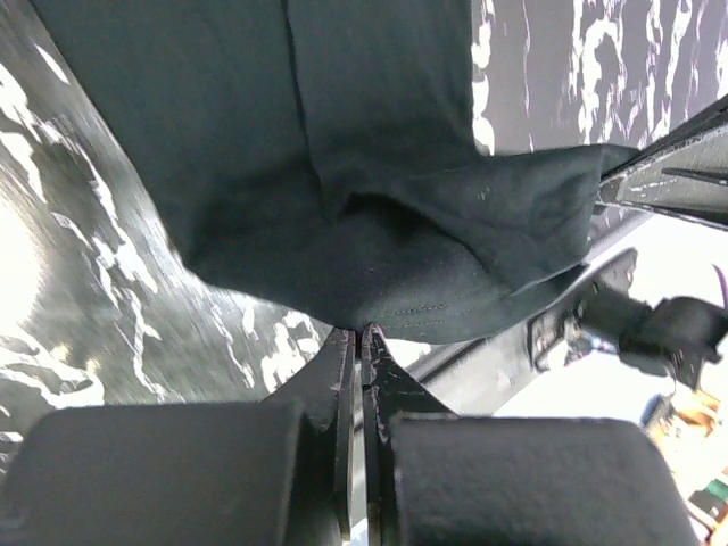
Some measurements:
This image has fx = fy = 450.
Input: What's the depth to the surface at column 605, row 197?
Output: 246 mm
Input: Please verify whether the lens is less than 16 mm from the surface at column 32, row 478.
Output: No
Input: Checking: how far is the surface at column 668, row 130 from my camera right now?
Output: 502 mm
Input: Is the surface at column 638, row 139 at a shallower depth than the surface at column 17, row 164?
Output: No
